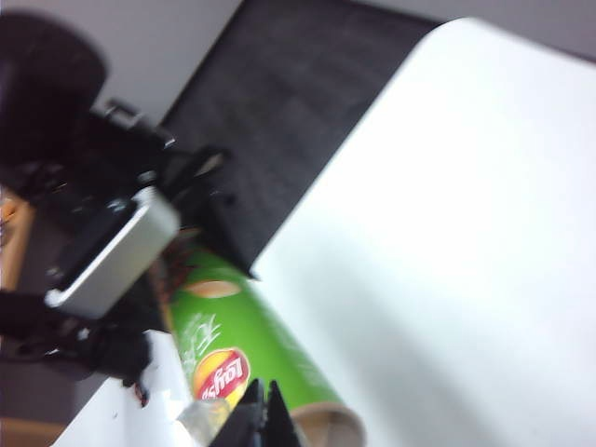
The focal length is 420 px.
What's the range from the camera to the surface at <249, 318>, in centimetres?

Close to 22.6 cm.

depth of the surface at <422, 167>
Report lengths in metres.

Looks like 0.478 m.

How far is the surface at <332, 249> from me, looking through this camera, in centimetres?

Roughly 52.0 cm.

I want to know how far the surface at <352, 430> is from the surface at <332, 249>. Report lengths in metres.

Straight line: 0.349 m.

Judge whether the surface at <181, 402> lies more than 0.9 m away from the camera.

No.

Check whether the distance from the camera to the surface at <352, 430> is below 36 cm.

Yes.

